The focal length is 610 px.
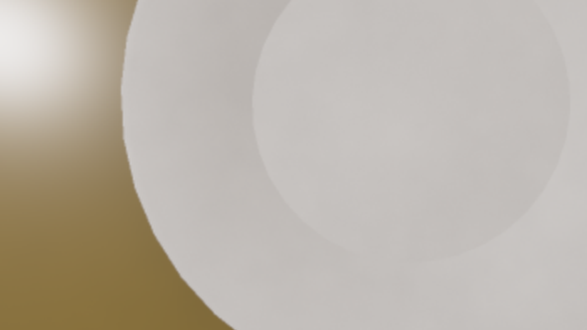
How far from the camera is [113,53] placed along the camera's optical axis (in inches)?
9.78

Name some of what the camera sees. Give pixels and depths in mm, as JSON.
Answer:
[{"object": "plate", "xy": [417, 127], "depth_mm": 229}]

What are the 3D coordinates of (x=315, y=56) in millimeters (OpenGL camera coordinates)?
(9, 41, -234)

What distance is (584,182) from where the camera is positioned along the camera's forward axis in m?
0.216

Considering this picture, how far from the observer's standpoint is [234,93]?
0.235 meters

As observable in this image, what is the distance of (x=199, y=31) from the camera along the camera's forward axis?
9.12 inches

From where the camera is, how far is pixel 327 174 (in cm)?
23.2

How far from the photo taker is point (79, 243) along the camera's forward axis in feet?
0.813

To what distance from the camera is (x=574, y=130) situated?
0.221 metres

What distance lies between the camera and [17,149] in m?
0.252
